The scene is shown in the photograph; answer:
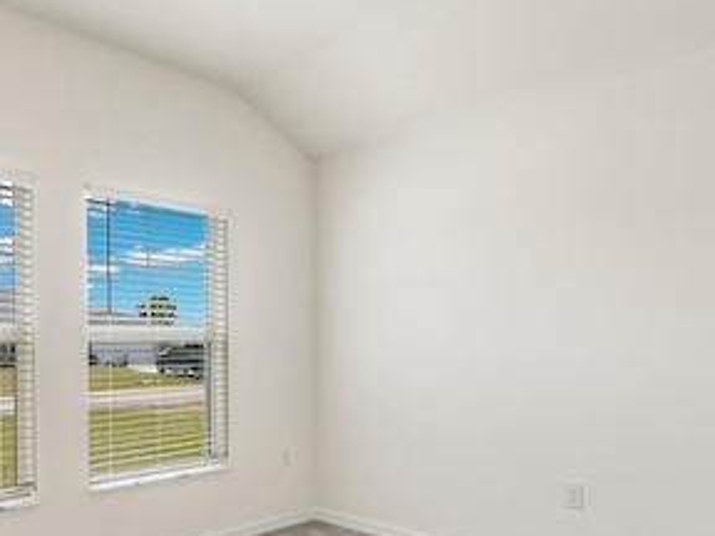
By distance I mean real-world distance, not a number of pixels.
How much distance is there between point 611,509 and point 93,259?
8.84ft

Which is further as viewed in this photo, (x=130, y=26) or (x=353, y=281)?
(x=353, y=281)

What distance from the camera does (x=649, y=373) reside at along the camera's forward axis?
312cm

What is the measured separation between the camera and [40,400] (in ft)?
9.35

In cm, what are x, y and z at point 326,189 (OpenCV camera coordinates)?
(-23, -47, 441)

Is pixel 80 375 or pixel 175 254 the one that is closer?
pixel 80 375

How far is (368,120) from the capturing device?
3.99 metres

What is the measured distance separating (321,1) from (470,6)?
636mm

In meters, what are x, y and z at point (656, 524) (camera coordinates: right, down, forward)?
(1.27, 1.13, 3.02)

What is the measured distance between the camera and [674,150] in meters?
3.16

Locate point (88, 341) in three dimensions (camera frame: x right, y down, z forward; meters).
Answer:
(-1.31, 0.35, 3.08)

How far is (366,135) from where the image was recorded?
4.11 m

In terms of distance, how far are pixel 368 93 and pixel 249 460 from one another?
216 cm

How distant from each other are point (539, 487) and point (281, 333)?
1.71 m

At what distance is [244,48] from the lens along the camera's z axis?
3525 millimetres

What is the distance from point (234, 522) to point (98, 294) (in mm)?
1550

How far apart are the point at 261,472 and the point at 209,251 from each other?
1355 millimetres

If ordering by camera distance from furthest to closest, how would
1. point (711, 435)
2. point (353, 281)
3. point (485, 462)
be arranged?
point (353, 281)
point (485, 462)
point (711, 435)

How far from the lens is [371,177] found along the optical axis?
4182 mm

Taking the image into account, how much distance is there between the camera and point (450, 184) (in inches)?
152

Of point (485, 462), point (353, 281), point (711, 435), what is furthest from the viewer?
point (353, 281)

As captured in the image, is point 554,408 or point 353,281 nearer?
point 554,408

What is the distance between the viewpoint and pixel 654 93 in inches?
127
